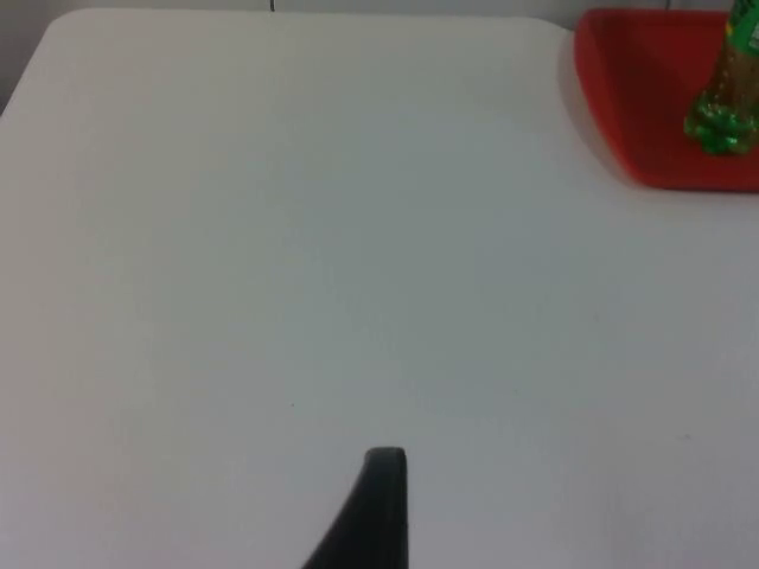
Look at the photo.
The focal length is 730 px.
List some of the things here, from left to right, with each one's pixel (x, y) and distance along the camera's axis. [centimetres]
- red plastic tray: [640, 72], 69.1 cm
- green plastic bottle: [724, 117], 59.6 cm

